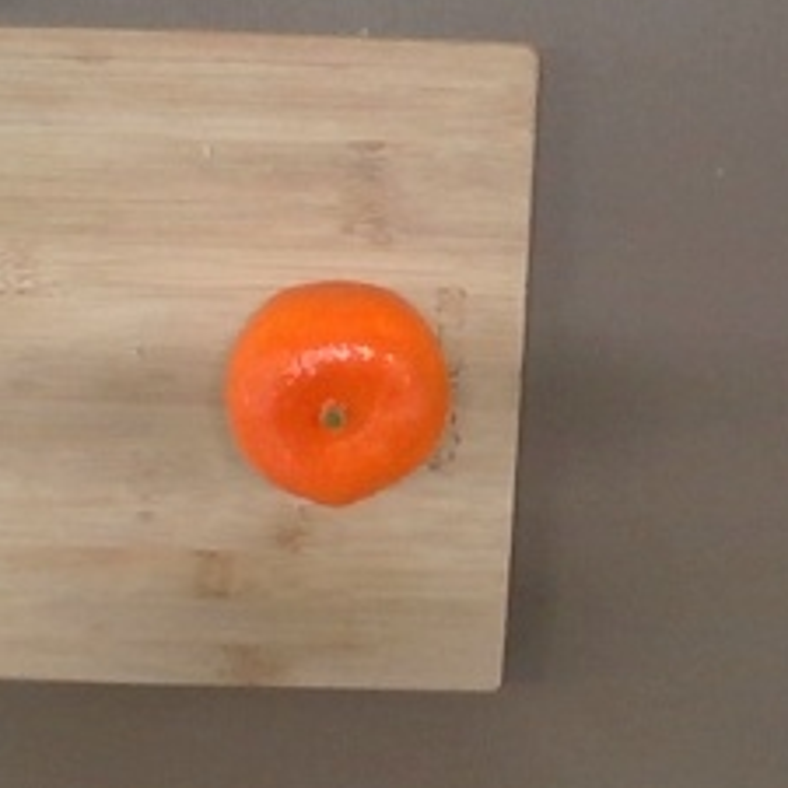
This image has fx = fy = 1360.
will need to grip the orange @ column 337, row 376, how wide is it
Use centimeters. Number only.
7.2
